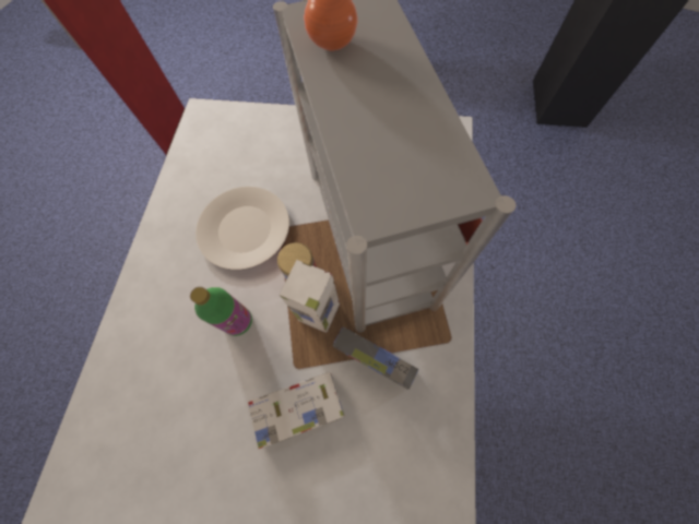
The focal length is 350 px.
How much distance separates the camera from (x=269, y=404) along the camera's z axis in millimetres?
680

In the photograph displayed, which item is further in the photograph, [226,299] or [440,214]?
[226,299]

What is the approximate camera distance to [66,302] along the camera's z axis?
1610mm

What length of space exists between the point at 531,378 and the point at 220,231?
4.279 feet

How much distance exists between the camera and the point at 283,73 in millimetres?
2118

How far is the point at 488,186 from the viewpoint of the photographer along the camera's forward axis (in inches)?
15.54

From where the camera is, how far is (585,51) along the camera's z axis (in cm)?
150.3

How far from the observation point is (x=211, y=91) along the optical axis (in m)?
2.086

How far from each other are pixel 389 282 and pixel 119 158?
194.0 cm

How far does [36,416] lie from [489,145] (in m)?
2.413

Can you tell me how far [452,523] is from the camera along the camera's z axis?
2.067 feet

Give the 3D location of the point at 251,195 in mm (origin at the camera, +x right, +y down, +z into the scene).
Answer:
(-250, -169, 896)

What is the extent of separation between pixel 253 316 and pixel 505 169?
154.7 centimetres

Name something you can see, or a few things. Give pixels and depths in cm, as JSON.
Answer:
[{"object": "plate", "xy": [241, 227], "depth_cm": 87.3}, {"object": "box", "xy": [295, 409], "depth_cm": 67.5}, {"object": "bottle", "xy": [221, 310], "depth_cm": 64.0}]

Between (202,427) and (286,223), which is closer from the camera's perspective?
(202,427)

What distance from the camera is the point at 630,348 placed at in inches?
56.68

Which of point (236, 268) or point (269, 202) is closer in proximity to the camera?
point (236, 268)

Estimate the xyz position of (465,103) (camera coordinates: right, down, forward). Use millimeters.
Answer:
(656, -897, 1975)
